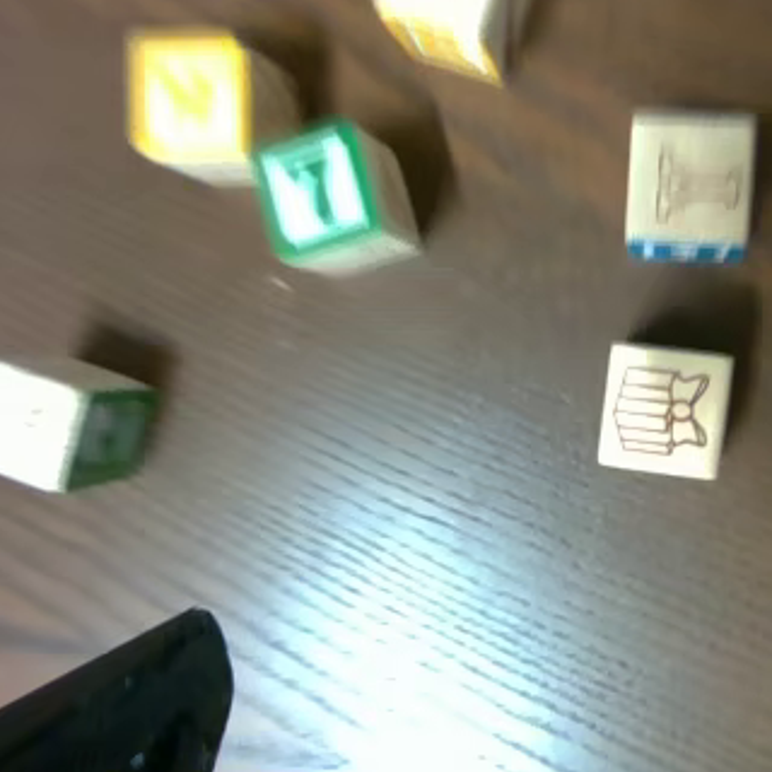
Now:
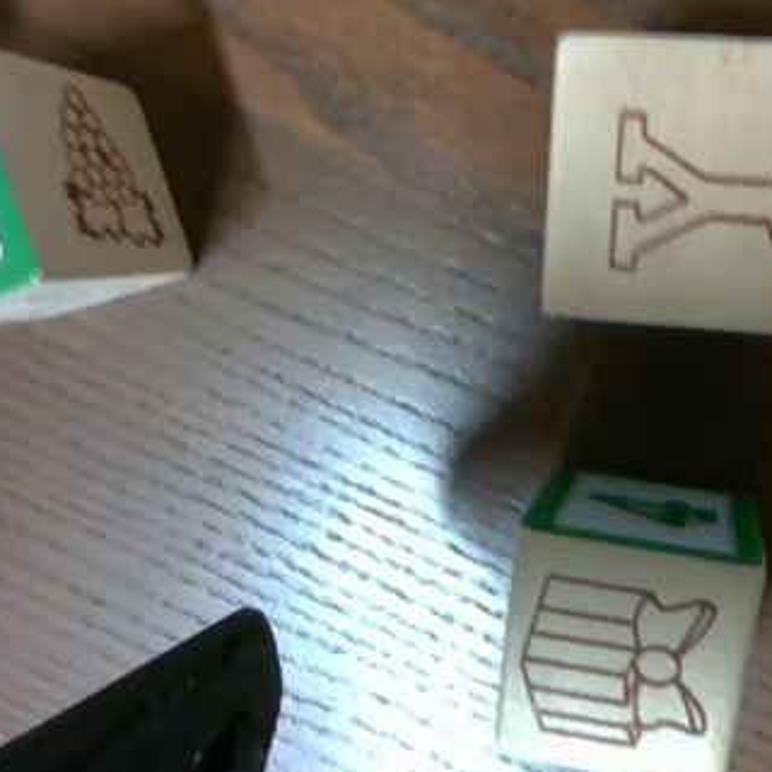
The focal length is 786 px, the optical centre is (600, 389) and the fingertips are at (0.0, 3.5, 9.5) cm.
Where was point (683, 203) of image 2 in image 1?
[687, 190]
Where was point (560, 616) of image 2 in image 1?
[633, 388]
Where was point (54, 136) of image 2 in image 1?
[378, 170]
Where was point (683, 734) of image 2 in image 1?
[695, 447]
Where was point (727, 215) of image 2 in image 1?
[707, 194]
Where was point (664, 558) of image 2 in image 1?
[683, 355]
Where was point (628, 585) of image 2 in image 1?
[666, 368]
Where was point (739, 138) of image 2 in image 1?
[711, 160]
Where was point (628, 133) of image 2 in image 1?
[663, 160]
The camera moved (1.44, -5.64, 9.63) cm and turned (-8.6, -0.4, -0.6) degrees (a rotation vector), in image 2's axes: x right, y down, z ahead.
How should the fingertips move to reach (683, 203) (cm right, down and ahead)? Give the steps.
Same point in image 1: (687, 190)
Lens distortion: small
Corrected for the turn = (687, 190) rotated by (8.6, 0.4, 0.6) degrees = (700, 59)
Parallax in y = 59 − 203 = -144 px
Pixels from centre = 59 − 389 = -330 px
Depth = (focal length × move down − pixels from centre × move ahead) ÷ parallax = (786 × (-5.64) − (-330) × 9.63) ÷ (-144) = (-4433.04 − (-3177.9)) ÷ (-144) = -1255.14 ÷ (-144) = 8.7 cm
Right of the camera = (x − centre x) × depth ÷ focal length = (683 − 600) × 8.7 ÷ 786 = 0.9 cm
Down from the camera = (y − centre y) × depth ÷ focal length = (203 − 389) × 8.7 ÷ 786 = -2.1 cm
Offset = (right, down, depth) − fingertips = (0.9, -2.1, 8.7) − (0.0, 3.5, 9.5) = (0.9, -5.6, -0.8) cm
Is that point where the fingertips would close? no
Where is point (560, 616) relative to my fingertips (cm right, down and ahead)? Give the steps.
Same point in image 1: (633, 388)
Lens distortion: small
Corrected for the turn = (633, 388) rotated by (8.6, 0.4, 0.6) degrees = (640, 269)
Parallax in y = 269 − 616 = -347 px
Pixels from centre = 269 − 389 = -120 px
Depth = (focal length × move down − pixels from centre × move ahead) ÷ parallax = (786 × (-5.64) − (-120) × 9.63) ÷ (-347) = (-4433.04 − (-1155.6)) ÷ (-347) = -3277.44 ÷ (-347) = 9.4 cm
Right of the camera = (x − centre x) × depth ÷ focal length = (560 − 600) × 9.4 ÷ 786 = -0.5 cm
Down from the camera = (y − centre y) × depth ÷ focal length = (616 − 389) × 9.4 ÷ 786 = 2.7 cm
Offset = (right, down, depth) − fingertips = (-0.5, 2.7, 9.4) − (0.0, 3.5, 9.5) = (-0.5, -0.8, -0.1) cm
Is that point where the fingertips would close? yes
